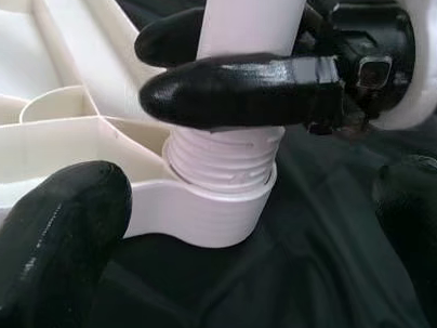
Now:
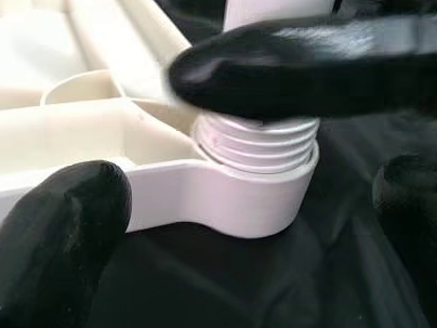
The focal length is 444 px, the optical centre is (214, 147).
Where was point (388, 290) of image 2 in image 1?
[333, 296]
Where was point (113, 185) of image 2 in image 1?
on the gripper
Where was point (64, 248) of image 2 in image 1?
on the gripper
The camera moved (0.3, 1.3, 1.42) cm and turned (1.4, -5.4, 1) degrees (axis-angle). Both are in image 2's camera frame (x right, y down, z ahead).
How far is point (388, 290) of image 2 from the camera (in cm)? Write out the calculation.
In image 1: (333, 296)
Lens distortion: small
Corrected for the turn = (333, 296) rotated by (-1.4, 5.4, -1) degrees = (383, 310)
Disparity in y = 310 - 290 = 20 px
Pixels from centre = 310 - 147 = 163 px
Depth = (focal length × move down - pixels from centre × move ahead) / disparity = (444 × 1.3 - 163 × 1.42) / 20 = (577.2 - 231.46) / 20 = 345.74 / 20 = 17.3 cm
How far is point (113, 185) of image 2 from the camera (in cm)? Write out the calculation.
In image 1: it moves with the camera, so can't triangulate
Depth ≈ 8.9 cm
